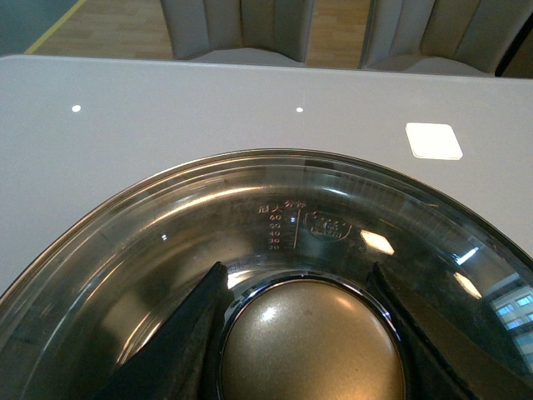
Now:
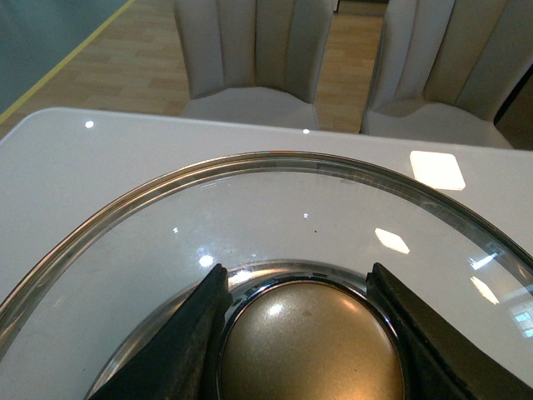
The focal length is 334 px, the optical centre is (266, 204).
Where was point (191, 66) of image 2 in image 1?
[174, 25]
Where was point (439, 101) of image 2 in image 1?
[436, 55]
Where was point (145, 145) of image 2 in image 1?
[120, 90]
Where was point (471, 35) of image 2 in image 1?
out of view
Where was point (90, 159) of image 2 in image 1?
[59, 106]
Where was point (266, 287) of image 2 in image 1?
moved
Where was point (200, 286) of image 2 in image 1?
on the gripper
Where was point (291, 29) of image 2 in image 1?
out of view
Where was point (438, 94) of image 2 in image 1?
[435, 47]
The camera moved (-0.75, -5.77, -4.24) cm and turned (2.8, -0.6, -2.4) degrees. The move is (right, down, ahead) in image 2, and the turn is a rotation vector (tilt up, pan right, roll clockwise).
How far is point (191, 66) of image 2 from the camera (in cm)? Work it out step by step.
In image 1: (174, 25)
Lens distortion: small
With the camera's turn undone = (174, 25) rotated by (-2.8, 0.6, 2.4) degrees = (187, 42)
Disparity in y = 42 − 66 = -24 px
Pixels from centre = 42 − 204 = -162 px
Depth = (focal length × move down − pixels from centre × move ahead) / disparity = (334 × (-5.77) − (-162) × (-4.24)) / (-24) = (-1927.18 − 686.88) / (-24) = -2614.06 / (-24) = 108.9 cm
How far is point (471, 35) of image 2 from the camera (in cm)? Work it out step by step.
In image 1: out of view, so can't triangulate
Depth by eye ≈ 102.4 cm
